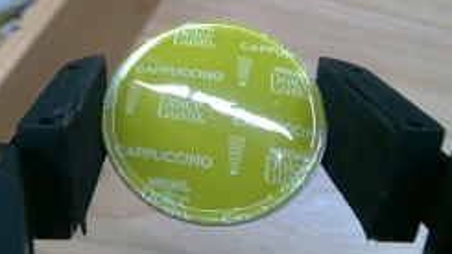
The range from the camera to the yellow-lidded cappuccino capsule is 3.2 inches.
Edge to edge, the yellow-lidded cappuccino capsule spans 1.8 inches.
